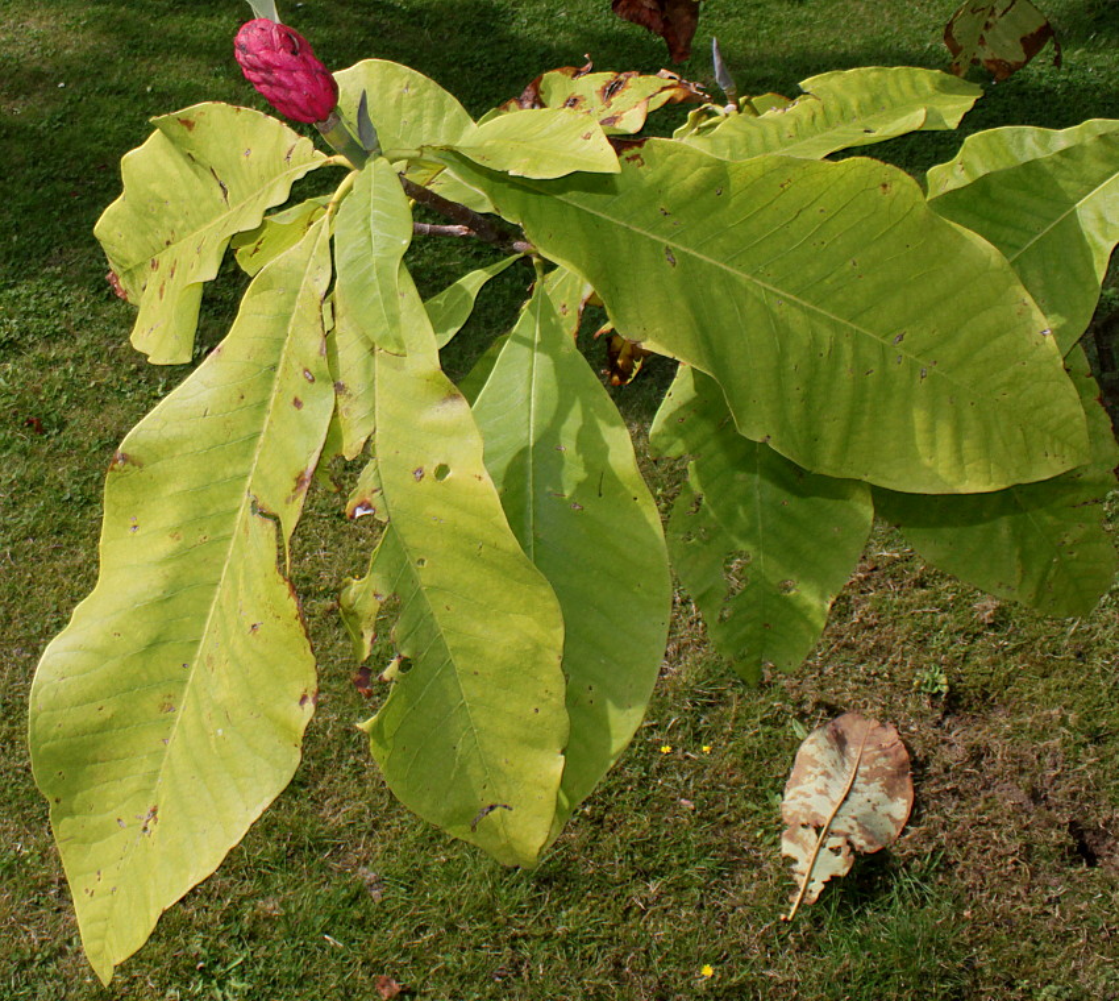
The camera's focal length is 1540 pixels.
Quick one: depth of the yellow-green leaf at (194, 211)? Measure in centimetres.
=> 97.8
Of the magnolia branch at (462, 220) and the red seed cone, which one is farther from the camera?
=> magnolia branch
Which is closer to the camera if you compare the spot at pixel (1061, 534) and the spot at pixel (801, 224)?
=> spot at pixel (801, 224)
Quick sanity check: the large green leaf at (188, 623) more than 100cm out from the camera?
=> No.
Please tell me the depth of the spot at pixel (142, 757) as seen from the camera. Measure in centimetres.
=> 85.0
If I'm looking through this camera, how far away is the spot at pixel (760, 224)? Measure in centimetres.
=> 87.3
